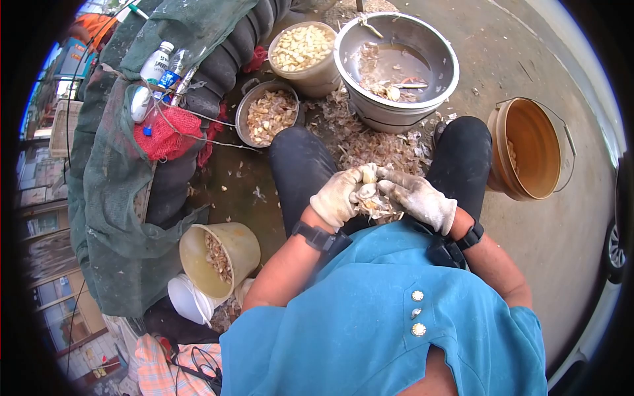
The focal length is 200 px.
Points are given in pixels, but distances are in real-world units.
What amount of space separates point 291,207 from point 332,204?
0.11 m

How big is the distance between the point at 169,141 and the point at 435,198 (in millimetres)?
570

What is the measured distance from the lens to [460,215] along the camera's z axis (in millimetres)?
254

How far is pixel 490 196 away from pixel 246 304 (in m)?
0.97

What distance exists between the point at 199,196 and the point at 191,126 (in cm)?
71.8

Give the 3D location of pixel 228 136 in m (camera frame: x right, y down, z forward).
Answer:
(-0.481, -0.334, 0.908)

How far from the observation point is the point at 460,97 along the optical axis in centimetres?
64.4

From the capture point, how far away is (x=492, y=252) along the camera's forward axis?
0.22m

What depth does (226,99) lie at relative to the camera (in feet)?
2.92

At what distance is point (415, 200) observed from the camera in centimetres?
27.8

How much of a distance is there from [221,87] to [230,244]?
1.942ft

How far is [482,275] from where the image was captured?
0.754 feet

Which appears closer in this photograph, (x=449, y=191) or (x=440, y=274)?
(x=440, y=274)

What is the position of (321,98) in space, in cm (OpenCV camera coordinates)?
(-1.0, -44.4, 78.8)

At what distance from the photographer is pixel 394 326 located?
17.2 centimetres

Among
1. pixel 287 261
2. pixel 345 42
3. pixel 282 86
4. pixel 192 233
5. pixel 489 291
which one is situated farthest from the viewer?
pixel 192 233

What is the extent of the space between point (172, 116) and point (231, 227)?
553mm

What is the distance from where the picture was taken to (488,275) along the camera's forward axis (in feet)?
0.73

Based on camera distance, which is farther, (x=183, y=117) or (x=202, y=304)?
(x=202, y=304)

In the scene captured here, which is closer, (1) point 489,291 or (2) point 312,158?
(1) point 489,291

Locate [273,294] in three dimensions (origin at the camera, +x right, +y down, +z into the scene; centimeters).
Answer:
(-8.2, 15.0, 29.8)

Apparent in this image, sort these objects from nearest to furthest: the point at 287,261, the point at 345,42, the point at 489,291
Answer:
the point at 489,291 → the point at 287,261 → the point at 345,42

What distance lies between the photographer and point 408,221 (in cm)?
35.6
